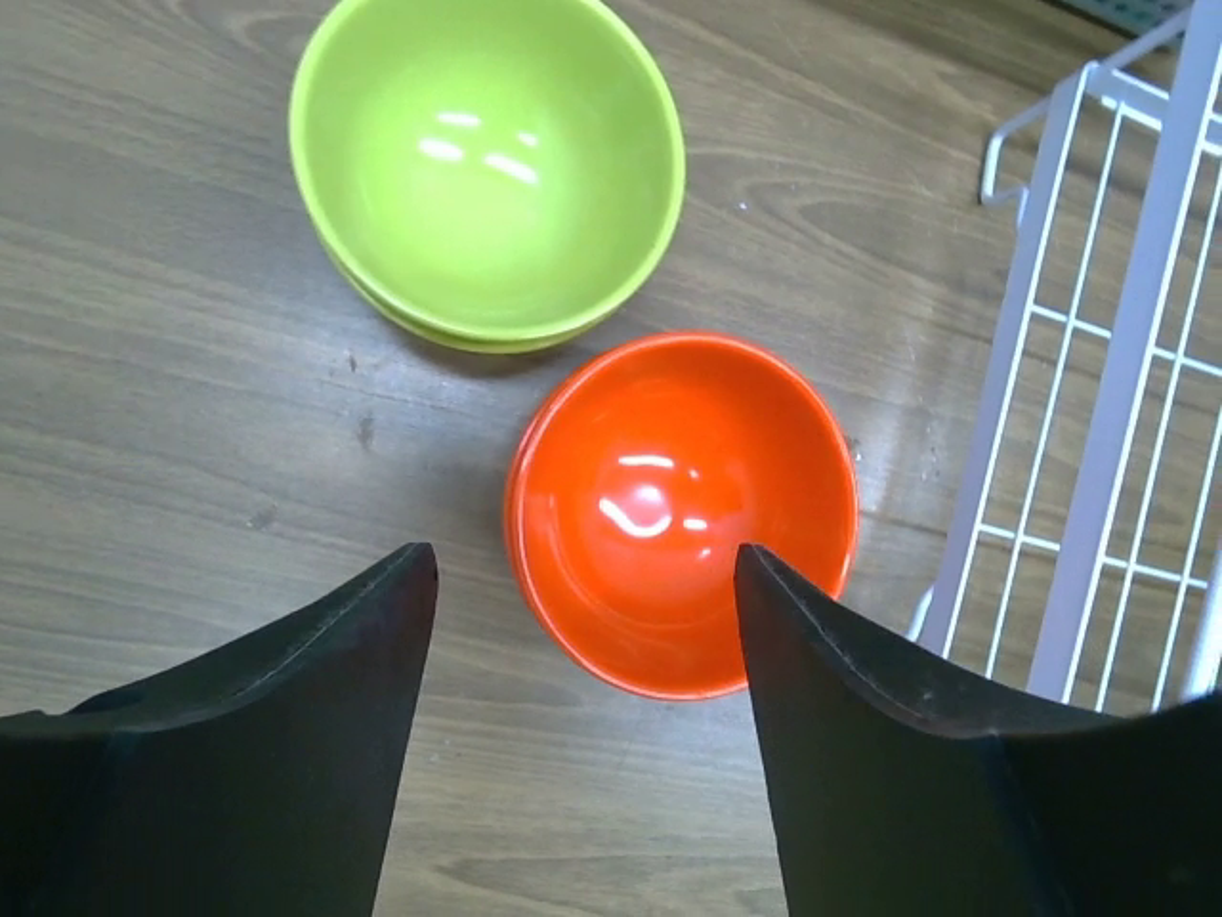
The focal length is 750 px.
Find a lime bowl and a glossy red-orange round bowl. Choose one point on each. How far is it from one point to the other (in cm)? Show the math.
Lime bowl: at (485, 148), depth ≈ 24.2 cm
Glossy red-orange round bowl: at (690, 447), depth ≈ 26.2 cm
Gap across the image ≈ 11.9 cm
Depth gap = 26.2 - 24.2 = 2.0 cm
Straight-line distance = sqrt(gap across the image^2 + depth gap^2) = sqrt(11.9^2 + 2.0^2) = 12.1 cm
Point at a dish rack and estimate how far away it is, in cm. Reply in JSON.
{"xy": [1054, 591], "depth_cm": 21.7}
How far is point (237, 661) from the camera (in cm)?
8.7
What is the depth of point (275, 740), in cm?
8.1
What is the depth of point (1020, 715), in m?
0.065
